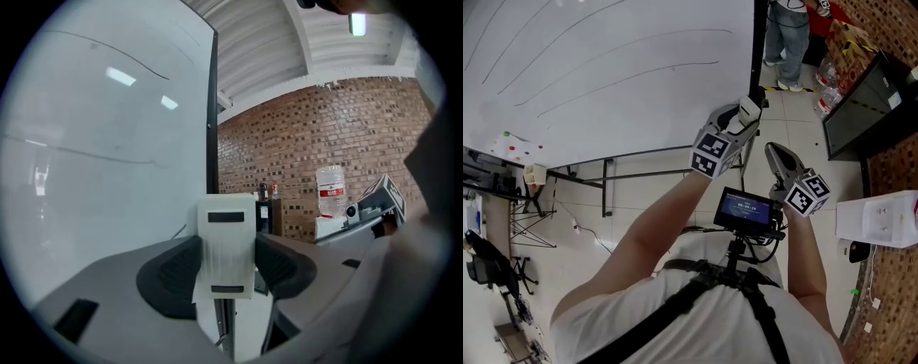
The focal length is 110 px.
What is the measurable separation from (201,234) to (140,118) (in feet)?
0.368

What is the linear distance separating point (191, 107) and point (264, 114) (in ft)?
5.935

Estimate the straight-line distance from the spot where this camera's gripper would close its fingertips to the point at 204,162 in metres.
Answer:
0.084

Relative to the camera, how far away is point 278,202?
123.0 cm

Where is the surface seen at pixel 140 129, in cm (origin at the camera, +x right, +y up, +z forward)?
(-7.1, 4.2, 6.8)

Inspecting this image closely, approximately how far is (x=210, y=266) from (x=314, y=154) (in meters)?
1.505

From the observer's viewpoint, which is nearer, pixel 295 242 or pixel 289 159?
pixel 295 242

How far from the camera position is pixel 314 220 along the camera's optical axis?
1.033m

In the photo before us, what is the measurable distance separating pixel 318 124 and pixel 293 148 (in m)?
0.455

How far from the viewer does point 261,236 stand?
0.285 feet

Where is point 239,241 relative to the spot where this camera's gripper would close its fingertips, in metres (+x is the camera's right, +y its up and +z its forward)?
(0.003, 0.000, -0.024)

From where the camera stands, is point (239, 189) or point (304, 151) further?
point (239, 189)

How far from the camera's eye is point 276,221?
1129mm

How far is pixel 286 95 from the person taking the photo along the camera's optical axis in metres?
1.260

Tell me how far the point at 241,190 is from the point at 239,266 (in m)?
1.666

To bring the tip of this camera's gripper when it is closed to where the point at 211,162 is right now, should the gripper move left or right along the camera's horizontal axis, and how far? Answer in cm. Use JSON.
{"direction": "left", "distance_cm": 2.7}

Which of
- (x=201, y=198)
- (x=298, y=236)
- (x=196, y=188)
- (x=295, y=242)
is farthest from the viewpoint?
(x=298, y=236)

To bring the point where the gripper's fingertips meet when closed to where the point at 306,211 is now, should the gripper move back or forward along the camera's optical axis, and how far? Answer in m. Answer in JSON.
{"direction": "forward", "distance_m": 0.989}

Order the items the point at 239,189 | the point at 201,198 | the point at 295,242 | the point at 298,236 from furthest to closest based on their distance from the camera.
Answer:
the point at 239,189, the point at 298,236, the point at 201,198, the point at 295,242

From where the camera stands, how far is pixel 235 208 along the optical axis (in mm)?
91

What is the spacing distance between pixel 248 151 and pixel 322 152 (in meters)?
1.047

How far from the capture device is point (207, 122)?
13.2 centimetres

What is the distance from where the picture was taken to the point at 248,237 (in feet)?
0.284

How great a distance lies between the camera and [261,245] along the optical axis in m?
0.079

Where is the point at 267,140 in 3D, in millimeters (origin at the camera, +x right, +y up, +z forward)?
(592, 594, 1485)

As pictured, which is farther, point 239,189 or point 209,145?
point 239,189

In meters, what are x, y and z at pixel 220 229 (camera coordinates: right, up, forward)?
(-0.005, -0.042, 0.086)
